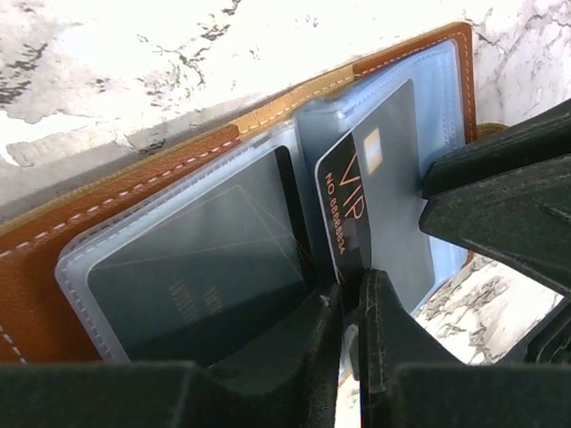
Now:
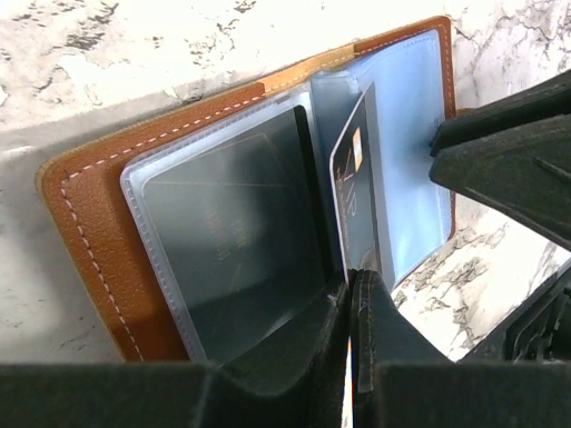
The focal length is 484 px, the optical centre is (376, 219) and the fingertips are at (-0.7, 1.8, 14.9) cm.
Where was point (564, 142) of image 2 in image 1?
out of view
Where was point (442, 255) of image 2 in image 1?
[458, 279]
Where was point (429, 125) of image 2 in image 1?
[443, 148]
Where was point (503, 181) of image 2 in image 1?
[506, 231]
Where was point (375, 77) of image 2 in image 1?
[378, 102]
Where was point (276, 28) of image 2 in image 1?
[258, 53]
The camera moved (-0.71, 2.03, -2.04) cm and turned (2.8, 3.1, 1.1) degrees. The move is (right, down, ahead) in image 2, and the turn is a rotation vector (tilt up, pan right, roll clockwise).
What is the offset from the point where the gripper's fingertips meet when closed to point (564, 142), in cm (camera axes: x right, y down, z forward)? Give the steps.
Same point in image 1: out of view, so can't triangulate
Depth ~ 16.1 cm
Right of the camera = (x - centre x) * depth / focal length = (564 - 376) * 16.1 / 484 = 6.3 cm
Down from the camera = (y - centre y) * depth / focal length = (142 - 219) * 16.1 / 484 = -2.6 cm
From the fingertips = (right, down, depth) - fingertips = (6.3, -2.6, 16.1) - (-0.7, 1.8, 14.9) = (7.0, -4.4, 1.2) cm
Between the fingers? no
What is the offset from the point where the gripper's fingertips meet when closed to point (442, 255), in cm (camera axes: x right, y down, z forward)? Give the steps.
Same point in image 1: (458, 279)
Lens distortion: small
Without the rotation = (458, 279) rotated by (-2.8, -3.1, -1.1) degrees = (433, 301)
Disparity in y = 301 - 255 = 46 px
Pixels from centre = 301 - 219 = 82 px
Depth = (focal length * move down - pixels from centre * move ahead) / disparity = (484 * 2.03 - 82 * (-2.04)) / 46 = (982.52 - (-167.28)) / 46 = 1149.8 / 46 = 25.0 cm
Right of the camera = (x - centre x) * depth / focal length = (442 - 376) * 25.0 / 484 = 3.4 cm
Down from the camera = (y - centre y) * depth / focal length = (255 - 219) * 25.0 / 484 = 1.9 cm
From the fingertips = (right, down, depth) - fingertips = (3.4, 1.9, 25.0) - (-0.7, 1.8, 14.9) = (4.1, 0.1, 10.1) cm
Between the fingers? no
